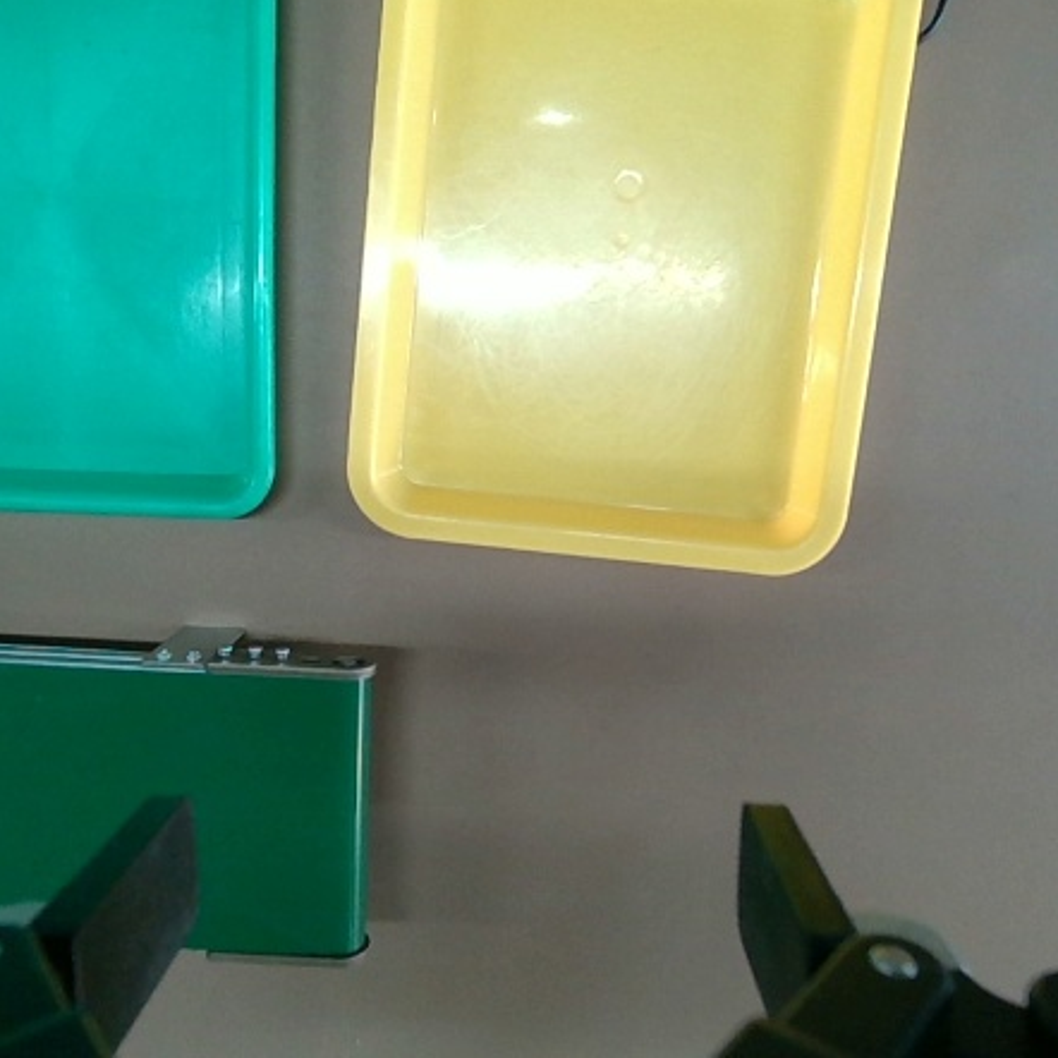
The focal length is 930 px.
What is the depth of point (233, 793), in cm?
46.7
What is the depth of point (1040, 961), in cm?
55.3
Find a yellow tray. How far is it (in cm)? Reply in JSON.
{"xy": [640, 106], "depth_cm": 48.6}
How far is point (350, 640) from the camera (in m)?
0.53
